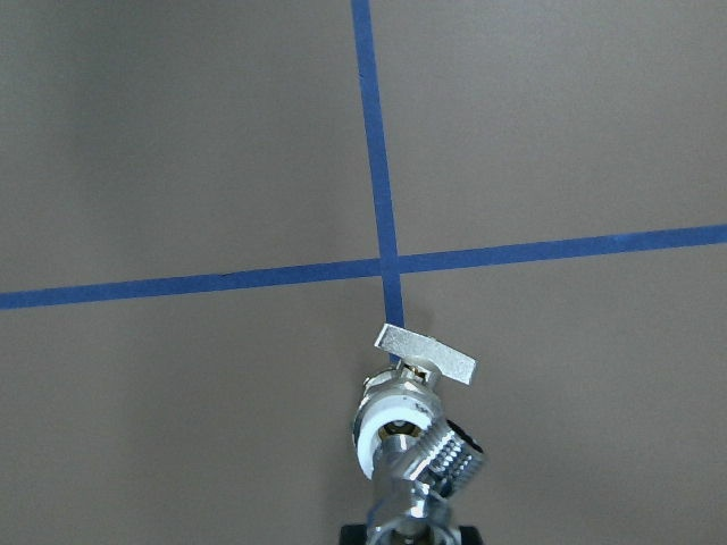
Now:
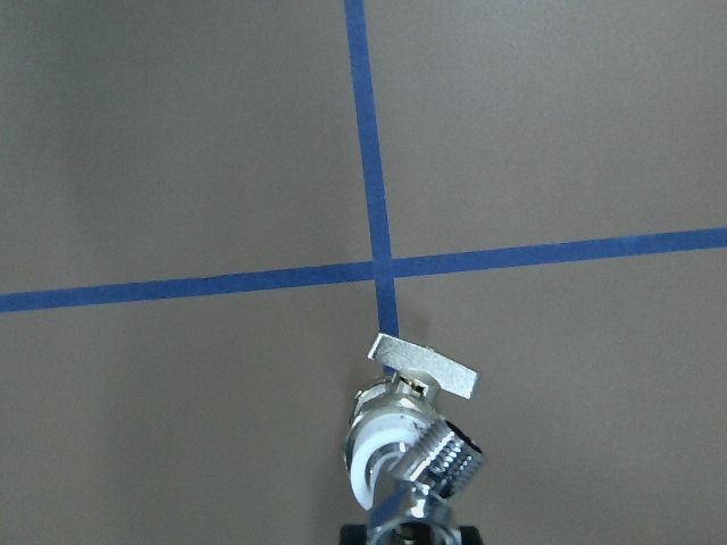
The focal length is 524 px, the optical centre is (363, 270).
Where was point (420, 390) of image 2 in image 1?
[423, 375]
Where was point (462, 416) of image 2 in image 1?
[463, 400]
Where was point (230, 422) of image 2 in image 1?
[246, 409]
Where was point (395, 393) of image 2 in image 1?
[400, 378]
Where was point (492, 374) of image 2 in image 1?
[491, 362]
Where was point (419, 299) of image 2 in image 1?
[423, 293]
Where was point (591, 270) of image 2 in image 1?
[585, 266]
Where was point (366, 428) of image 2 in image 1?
[372, 408]
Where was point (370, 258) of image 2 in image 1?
[378, 255]
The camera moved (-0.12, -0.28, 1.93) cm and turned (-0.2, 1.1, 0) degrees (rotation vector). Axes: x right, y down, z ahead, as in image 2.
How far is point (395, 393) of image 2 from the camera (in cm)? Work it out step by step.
Match in image 1: (400, 378)
Lens distortion: small
With the camera's turn undone = (400, 378) rotated by (0.2, -1.1, 0) degrees = (390, 376)
Parallax in y = 376 - 393 = -17 px
Pixels from centre = 376 - 270 = 106 px
Depth = (focal length · move down - pixels from centre · move ahead) / parallax = (524 · (-0.28) - 106 · 1.93) / (-17) = (-146.72 - 204.58) / (-17) = -351.3 / (-17) = 20.7 cm
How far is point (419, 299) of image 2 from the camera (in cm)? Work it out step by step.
Match in image 1: (423, 293)
Lens distortion: small
With the camera's turn undone = (423, 293) rotated by (0.2, -1.1, 0) degrees = (413, 291)
Parallax in y = 291 - 299 = -8 px, too small to triangulate
Depth ≈ 27.4 cm
